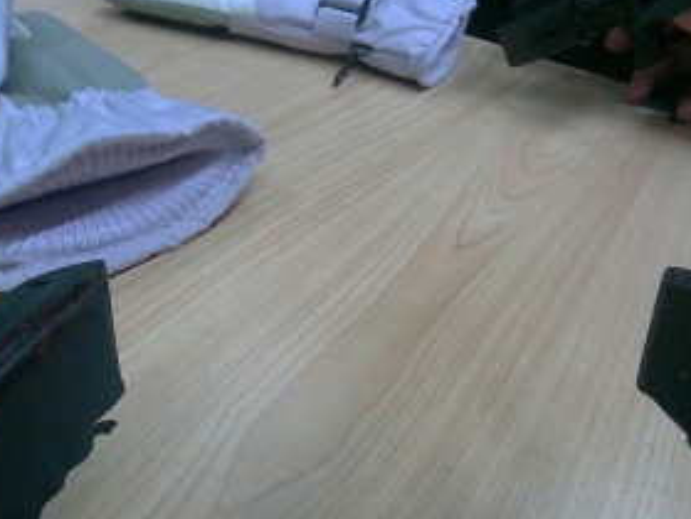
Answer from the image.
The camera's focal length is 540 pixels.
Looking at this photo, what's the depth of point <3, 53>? 208 mm
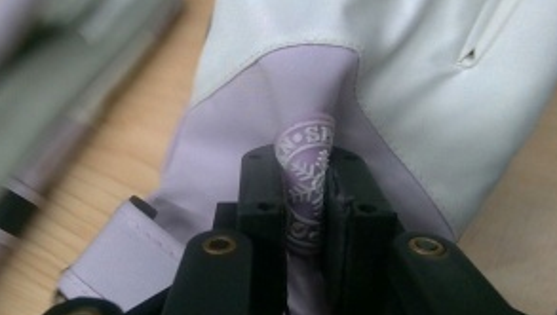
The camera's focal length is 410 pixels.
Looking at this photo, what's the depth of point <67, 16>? 228 mm
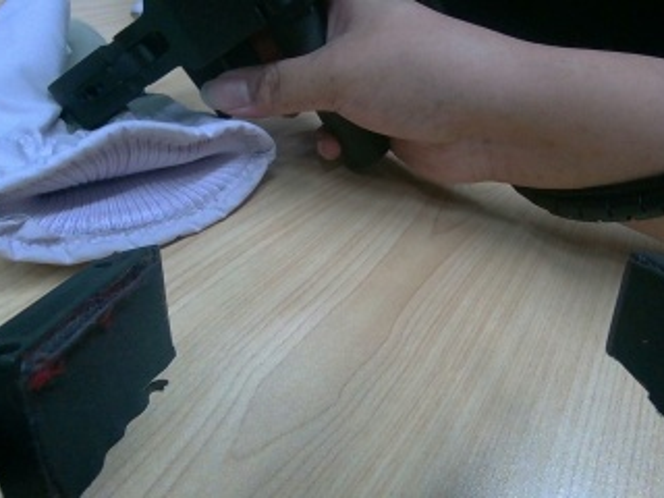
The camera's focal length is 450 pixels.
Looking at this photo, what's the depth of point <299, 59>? 190 mm
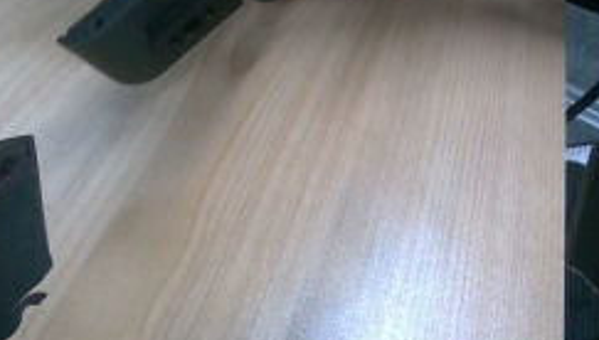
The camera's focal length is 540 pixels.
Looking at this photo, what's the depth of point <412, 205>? 183 mm
